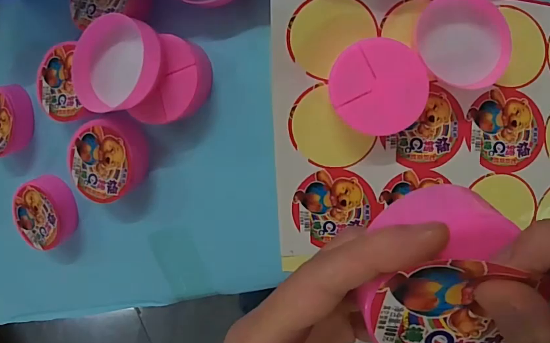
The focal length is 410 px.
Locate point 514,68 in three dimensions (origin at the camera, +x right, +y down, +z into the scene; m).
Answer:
(0.167, -0.080, 0.248)

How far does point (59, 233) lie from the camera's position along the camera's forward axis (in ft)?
1.045

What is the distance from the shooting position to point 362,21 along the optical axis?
0.260m

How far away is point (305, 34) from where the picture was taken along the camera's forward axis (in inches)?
10.32

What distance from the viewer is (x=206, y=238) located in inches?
12.32

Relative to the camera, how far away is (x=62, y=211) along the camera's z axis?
32.0cm

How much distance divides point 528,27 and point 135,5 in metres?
0.287

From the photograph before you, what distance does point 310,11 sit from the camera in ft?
0.840

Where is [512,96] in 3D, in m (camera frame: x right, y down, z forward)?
(0.168, -0.060, 0.252)

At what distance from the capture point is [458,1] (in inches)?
8.85

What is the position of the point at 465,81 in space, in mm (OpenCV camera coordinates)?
(128, -66, 253)

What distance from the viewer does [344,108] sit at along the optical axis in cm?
25.4

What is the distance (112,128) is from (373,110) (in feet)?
0.616

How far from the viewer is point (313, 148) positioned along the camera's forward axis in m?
0.289
